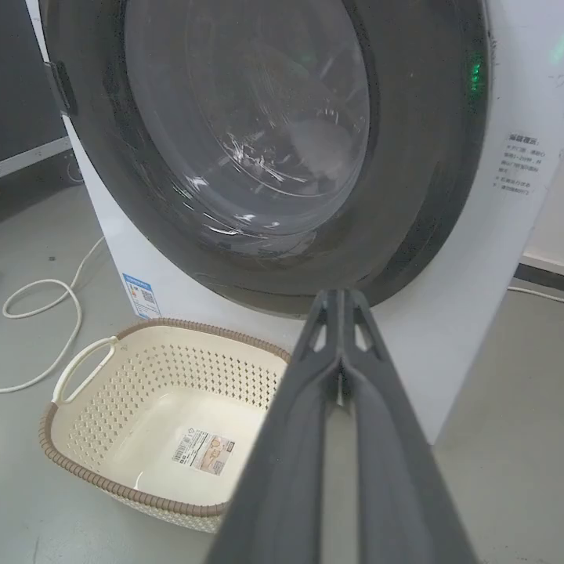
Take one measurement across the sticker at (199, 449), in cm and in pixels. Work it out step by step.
Real size ≈ 7.9 cm
Opposite edges: (180, 442), (227, 459)
Apparent size = √((227 − 180)² + (459 − 442)²) = 50 px
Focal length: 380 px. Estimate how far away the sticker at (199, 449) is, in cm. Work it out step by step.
Depth = focal length × real size ÷ apparent size = 380 × 7.9 ÷ 50 = 60.0 cm
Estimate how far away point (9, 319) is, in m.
0.786
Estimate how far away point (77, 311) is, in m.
0.811
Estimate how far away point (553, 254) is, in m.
0.871
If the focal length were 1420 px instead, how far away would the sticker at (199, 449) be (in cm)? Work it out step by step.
Depth = focal length × real size ÷ apparent size = 1420 × 7.9 ÷ 50 = 224.4 cm
